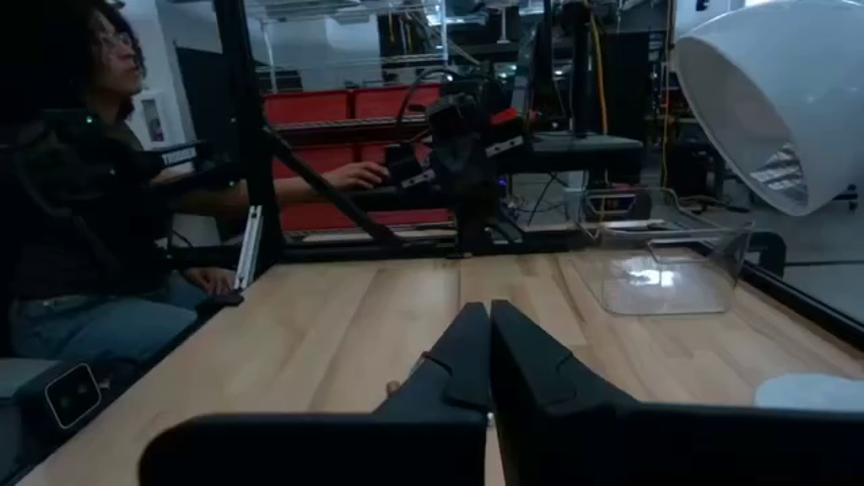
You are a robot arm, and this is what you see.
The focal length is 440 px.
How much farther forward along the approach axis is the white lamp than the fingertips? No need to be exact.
about 14 cm

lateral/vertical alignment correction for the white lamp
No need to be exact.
16 cm to the right, 7 cm up

